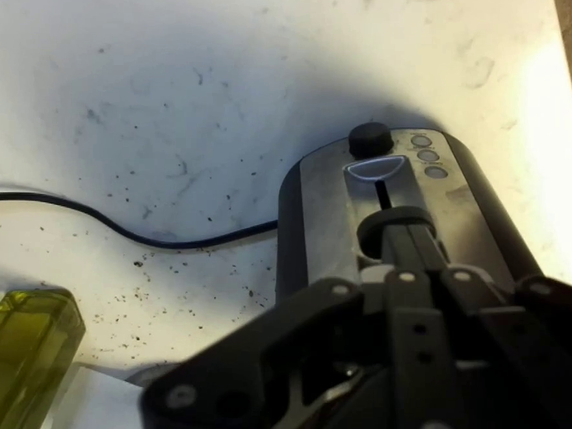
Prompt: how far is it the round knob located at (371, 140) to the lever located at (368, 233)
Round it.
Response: 10 cm

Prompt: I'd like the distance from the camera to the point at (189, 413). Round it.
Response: 8 cm

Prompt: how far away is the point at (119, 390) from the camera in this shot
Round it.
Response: 48 cm

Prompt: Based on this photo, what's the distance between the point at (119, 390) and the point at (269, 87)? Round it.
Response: 33 cm

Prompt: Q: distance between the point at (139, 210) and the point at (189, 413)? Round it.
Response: 32 cm

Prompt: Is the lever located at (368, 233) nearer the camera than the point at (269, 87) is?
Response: yes

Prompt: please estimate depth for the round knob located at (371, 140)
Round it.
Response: 30 cm

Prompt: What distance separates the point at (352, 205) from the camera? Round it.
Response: 27 cm

